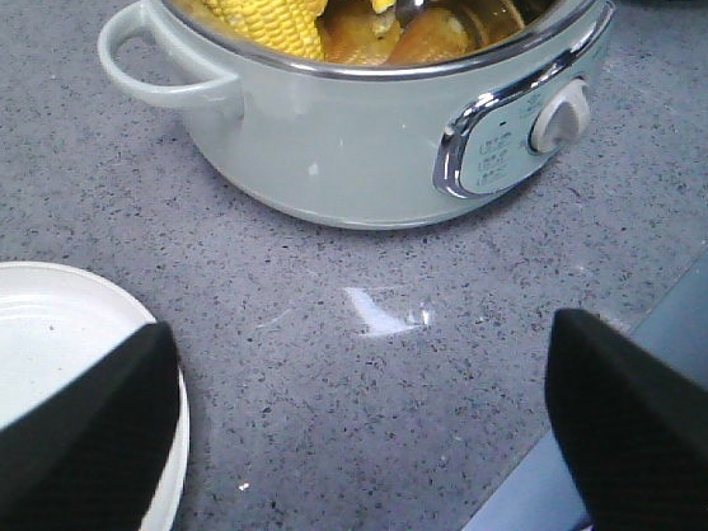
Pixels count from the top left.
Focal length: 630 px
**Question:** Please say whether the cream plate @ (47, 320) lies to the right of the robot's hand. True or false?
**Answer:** false

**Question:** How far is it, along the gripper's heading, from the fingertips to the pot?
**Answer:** around 17.4 centimeters

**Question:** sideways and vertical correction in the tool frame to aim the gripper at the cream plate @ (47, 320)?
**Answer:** left: 15.9 centimeters / down: 10.6 centimeters

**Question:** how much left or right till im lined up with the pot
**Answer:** left: 0.3 centimeters

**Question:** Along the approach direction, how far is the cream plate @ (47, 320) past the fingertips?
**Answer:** around 18.3 centimeters

